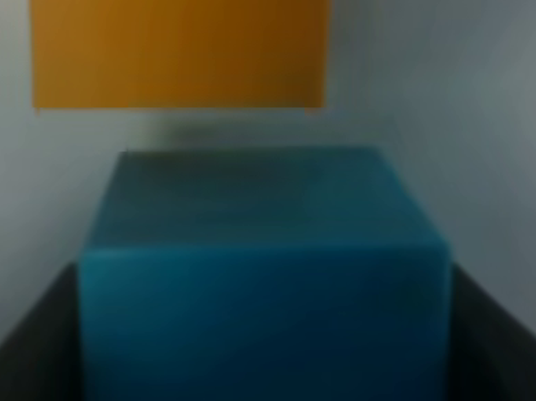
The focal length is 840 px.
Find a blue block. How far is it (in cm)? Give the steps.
Position in the image: (258, 281)
Edges: (80, 282), (449, 282)
Size in pixels = 449 - 80 = 369 px
Physical size ~ 4.3 cm
Distance = focal length * physical size / size in pixels = 840 * 4.3 / 369 = 9.8 cm
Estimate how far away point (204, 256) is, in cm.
9.6
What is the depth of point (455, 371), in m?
0.10
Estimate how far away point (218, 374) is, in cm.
9.7
